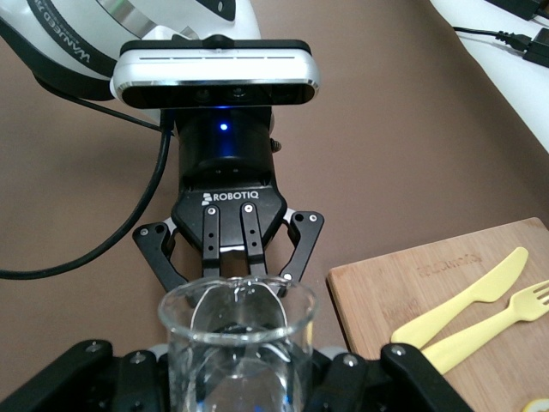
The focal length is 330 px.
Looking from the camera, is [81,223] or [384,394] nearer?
[384,394]

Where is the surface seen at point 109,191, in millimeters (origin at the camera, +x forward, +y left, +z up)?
(389, 197, 18)

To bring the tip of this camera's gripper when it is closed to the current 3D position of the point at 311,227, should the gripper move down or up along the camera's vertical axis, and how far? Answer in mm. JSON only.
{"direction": "up", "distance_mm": 46}

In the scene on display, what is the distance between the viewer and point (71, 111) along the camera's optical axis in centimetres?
45.7

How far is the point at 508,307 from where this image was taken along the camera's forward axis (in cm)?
29.8

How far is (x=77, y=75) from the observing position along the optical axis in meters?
0.234

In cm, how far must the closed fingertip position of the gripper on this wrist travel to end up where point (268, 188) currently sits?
10.4

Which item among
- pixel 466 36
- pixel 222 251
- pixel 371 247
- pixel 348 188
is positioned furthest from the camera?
pixel 466 36

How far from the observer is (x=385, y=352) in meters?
0.106

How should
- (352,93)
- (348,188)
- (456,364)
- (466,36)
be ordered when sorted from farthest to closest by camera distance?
(466,36)
(352,93)
(348,188)
(456,364)

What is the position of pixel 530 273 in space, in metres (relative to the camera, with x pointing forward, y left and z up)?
(0.319, -0.246, -0.064)

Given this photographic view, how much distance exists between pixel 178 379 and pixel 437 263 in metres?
0.296

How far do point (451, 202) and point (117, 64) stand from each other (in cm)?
36.0

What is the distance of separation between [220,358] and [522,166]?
456mm

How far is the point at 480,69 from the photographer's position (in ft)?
1.651

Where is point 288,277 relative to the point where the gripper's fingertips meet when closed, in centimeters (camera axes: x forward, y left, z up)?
(3.9, -1.8, 1.7)

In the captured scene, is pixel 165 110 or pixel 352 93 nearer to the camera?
pixel 165 110

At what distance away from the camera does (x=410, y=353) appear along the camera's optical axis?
10.7 cm

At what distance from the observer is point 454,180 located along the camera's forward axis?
39.8cm

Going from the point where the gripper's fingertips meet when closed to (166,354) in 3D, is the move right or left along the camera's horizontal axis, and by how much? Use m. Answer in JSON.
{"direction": "left", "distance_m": 0.028}

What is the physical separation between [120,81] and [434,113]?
0.416m

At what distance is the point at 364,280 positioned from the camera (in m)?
0.316

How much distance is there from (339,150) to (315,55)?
0.195 meters

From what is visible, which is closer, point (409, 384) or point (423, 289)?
point (409, 384)

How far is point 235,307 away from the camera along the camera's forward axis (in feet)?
0.465

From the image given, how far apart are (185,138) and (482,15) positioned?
2.045ft

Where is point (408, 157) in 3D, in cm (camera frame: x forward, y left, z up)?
(41.6, -16.6, 6.3)
